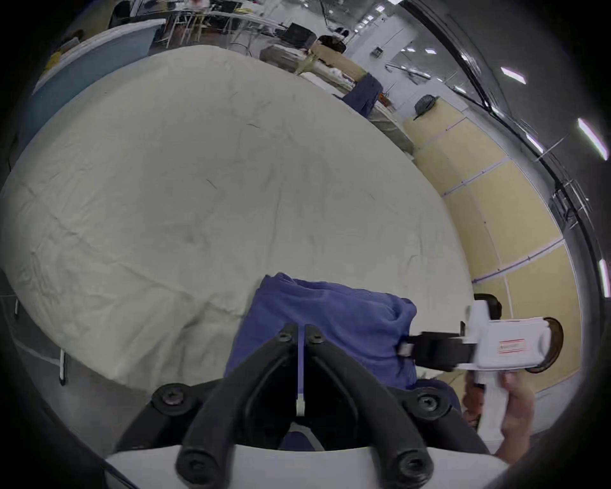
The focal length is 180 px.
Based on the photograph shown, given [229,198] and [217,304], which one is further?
[229,198]

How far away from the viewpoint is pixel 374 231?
0.376 m

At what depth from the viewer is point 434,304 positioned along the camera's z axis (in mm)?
423

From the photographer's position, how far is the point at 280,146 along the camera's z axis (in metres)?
0.327

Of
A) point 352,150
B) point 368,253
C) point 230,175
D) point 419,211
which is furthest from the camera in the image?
point 419,211

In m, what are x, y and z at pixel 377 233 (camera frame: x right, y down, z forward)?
(0.159, -0.028, 0.382)

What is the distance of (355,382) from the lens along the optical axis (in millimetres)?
63

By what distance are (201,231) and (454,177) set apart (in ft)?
7.497

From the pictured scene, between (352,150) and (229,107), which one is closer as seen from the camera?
(229,107)

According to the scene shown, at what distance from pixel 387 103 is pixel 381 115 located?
16.349 feet

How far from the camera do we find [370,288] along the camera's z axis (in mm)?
304

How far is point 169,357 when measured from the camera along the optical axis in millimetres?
123

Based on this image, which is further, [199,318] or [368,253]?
[368,253]

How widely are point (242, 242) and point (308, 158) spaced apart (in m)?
0.246

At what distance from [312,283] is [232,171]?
201 millimetres

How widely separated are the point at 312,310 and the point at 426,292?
0.402 meters

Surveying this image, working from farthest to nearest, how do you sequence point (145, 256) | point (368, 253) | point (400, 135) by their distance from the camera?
point (400, 135)
point (368, 253)
point (145, 256)

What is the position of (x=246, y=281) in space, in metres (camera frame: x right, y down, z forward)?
(-0.068, 0.042, 0.200)

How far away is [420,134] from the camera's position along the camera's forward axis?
2.055m

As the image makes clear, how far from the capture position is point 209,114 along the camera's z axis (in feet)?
0.869

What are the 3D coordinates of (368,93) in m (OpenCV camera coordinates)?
(0.376, -0.910, 0.785)

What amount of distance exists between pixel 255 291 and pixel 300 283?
0.061m

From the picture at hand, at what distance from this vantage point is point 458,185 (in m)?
1.398
